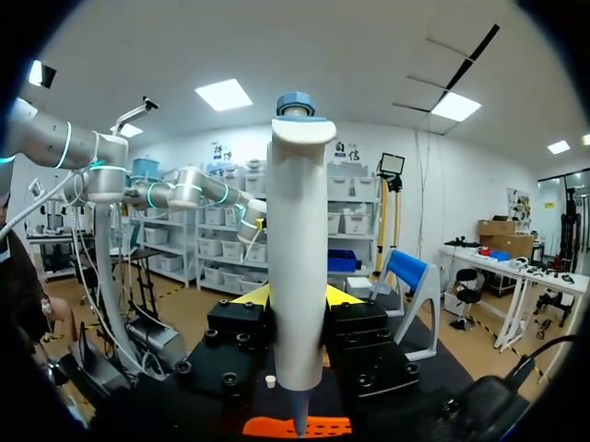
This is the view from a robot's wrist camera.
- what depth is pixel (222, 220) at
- ~245 cm
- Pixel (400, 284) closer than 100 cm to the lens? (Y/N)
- Y
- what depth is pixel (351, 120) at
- ~265 cm
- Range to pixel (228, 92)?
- ~194 cm
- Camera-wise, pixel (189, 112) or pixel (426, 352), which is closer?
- Pixel (426, 352)
